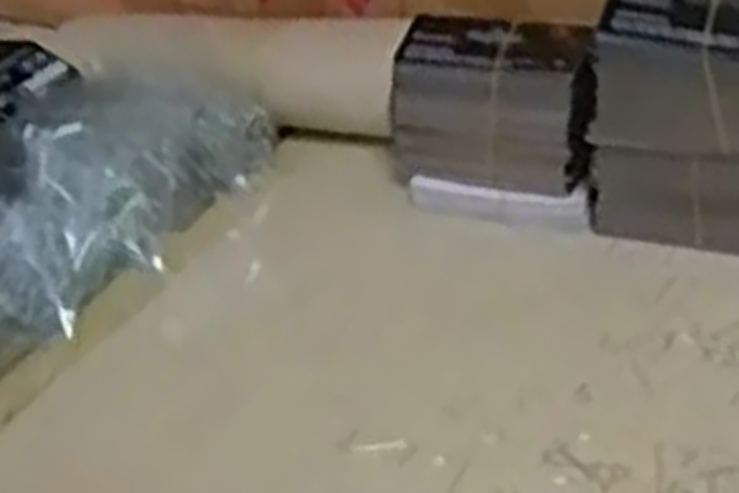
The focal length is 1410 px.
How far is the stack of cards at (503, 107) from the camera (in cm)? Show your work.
Endpoints: (492, 19), (492, 218)
Actual span ≈ 10.6 cm
Span in the image = 218 − 19 = 199 px
Distance from the camera = focal length × actual span / span in the image = 1410 × 10.6 / 199 = 75.1 cm
